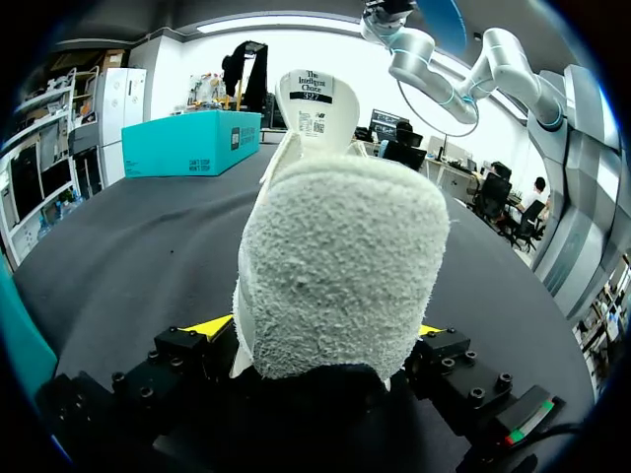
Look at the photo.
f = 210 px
Tell me the distance from the camera to pixel (428, 115). Report lengths in centimeters. Answer: 257.0 cm
Tell me the distance from the camera to pixel (472, 312). Report lengths in centimeters. Answer: 15.6 cm
Tell me the distance from the camera to pixel (179, 324). Report lengths in centimeters. Answer: 11.4 cm
